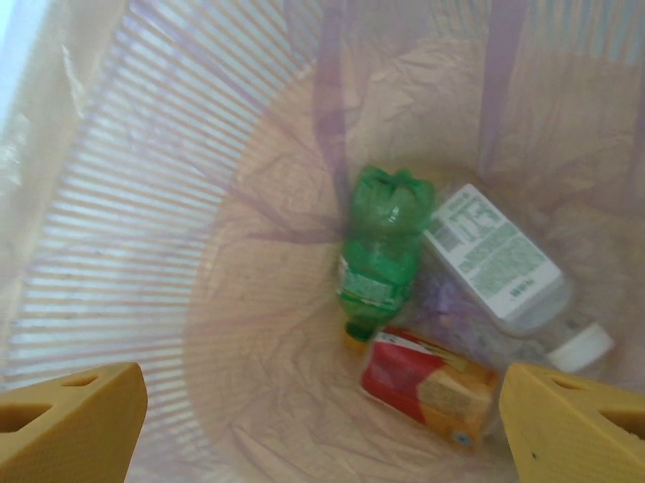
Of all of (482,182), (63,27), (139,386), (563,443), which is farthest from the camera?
(482,182)

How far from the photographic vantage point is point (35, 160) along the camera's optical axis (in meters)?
0.211

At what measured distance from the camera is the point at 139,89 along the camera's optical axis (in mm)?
228

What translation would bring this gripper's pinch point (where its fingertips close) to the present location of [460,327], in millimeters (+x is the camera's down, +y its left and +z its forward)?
(41, -118, 241)

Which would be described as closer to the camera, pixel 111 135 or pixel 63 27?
pixel 63 27

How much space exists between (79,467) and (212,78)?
0.765 ft

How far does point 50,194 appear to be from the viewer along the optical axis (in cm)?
22.1

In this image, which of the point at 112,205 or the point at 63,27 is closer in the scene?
the point at 63,27

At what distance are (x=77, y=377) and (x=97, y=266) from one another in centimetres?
18.1

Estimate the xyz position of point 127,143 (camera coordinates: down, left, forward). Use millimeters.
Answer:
(-58, 117, 240)

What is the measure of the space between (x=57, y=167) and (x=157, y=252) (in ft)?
0.269

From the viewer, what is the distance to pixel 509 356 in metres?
0.313

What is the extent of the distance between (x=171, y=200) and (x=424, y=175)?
0.209 meters

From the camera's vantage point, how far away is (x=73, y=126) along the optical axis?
0.216m

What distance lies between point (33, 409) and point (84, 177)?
193mm

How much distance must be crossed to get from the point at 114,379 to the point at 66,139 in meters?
0.186

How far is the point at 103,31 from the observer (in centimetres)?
20.1

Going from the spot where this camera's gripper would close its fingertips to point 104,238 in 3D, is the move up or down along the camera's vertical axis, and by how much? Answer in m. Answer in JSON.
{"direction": "up", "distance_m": 0.034}

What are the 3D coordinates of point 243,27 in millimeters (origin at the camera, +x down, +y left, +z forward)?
(-128, 47, 239)

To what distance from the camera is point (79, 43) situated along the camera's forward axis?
19.8 cm

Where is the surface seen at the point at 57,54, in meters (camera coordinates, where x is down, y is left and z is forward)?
(-0.092, 0.130, 0.195)

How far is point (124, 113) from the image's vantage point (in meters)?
0.230

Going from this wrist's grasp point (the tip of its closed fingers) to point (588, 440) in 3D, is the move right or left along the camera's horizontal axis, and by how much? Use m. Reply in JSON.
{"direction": "right", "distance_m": 0.044}

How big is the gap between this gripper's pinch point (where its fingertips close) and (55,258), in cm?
20.1

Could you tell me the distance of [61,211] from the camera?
22.7 centimetres

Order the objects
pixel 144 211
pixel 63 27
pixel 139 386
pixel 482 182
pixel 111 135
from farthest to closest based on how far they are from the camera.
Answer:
pixel 482 182 > pixel 144 211 > pixel 111 135 > pixel 63 27 > pixel 139 386

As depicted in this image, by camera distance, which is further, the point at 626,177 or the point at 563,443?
the point at 626,177
